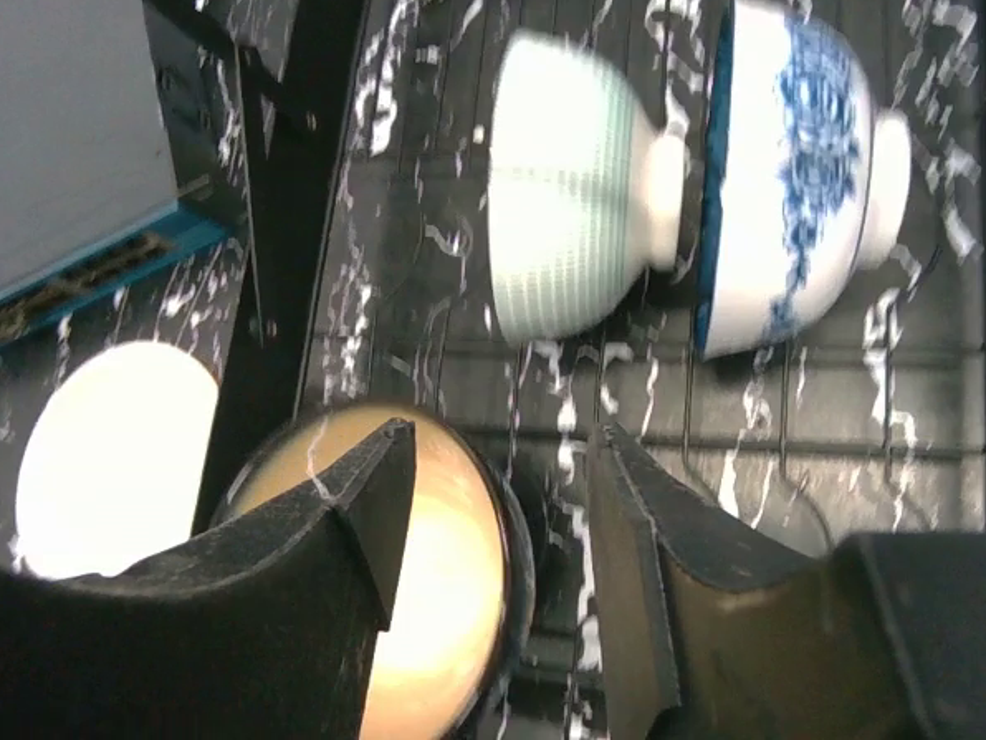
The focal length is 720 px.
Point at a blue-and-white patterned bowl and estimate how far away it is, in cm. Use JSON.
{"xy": [808, 161], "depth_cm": 19.1}
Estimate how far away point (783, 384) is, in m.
0.290
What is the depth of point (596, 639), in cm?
29.0
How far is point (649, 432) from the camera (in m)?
0.302
